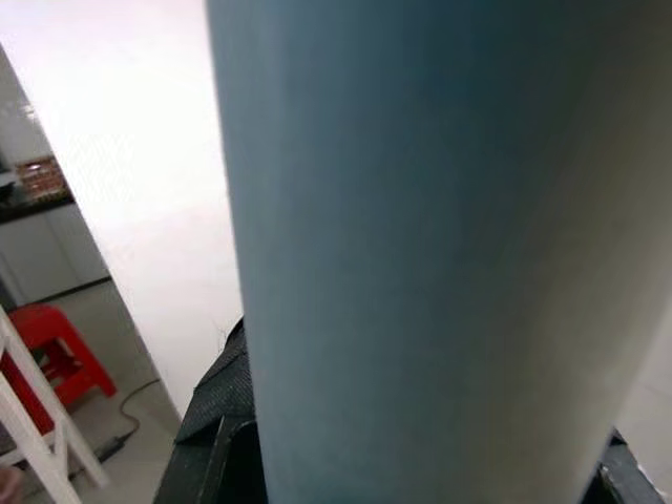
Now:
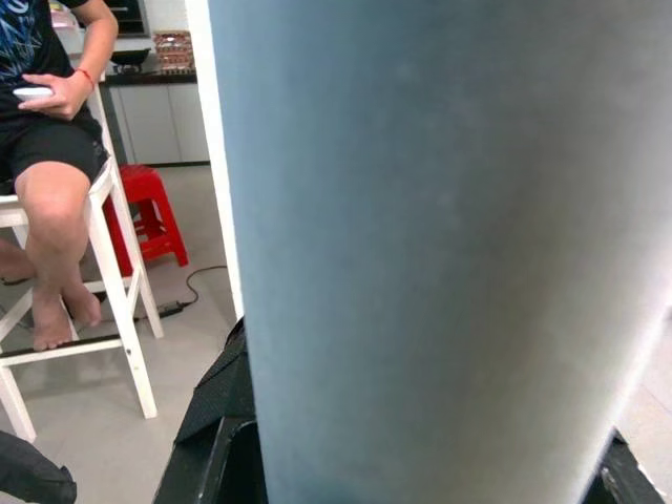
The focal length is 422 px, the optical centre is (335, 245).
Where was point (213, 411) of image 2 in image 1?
on the gripper
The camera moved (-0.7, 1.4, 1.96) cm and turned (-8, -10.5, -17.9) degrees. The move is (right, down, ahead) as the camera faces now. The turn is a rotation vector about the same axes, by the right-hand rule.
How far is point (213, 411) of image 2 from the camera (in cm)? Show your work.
In image 1: it moves with the camera, so can't triangulate
Depth ≈ 6.6 cm
